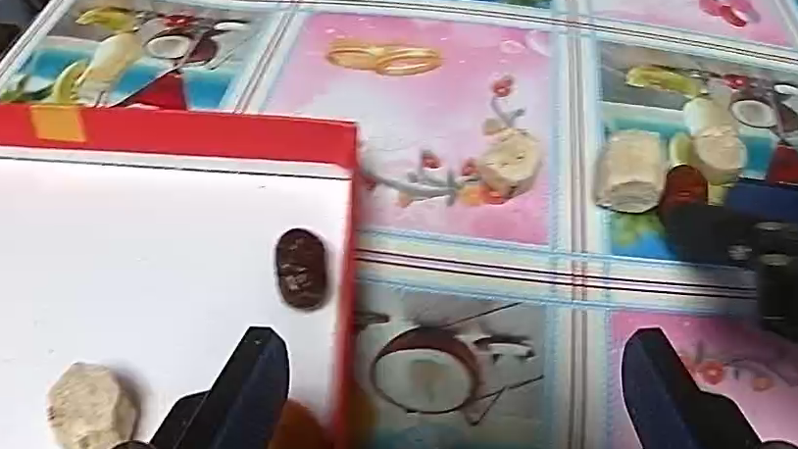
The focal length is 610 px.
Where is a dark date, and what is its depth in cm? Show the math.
Location: (301, 251)
Opposite edges: (301, 228), (301, 309)
Size in pixels = 309 − 228 = 81 px
True size ≈ 2.5 cm
Depth = focal length × true size / size in pixels = 610 × 2.5 / 81 = 18.8 cm
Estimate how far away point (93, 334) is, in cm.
16.6
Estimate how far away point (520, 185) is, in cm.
22.8
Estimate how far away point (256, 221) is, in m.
0.204
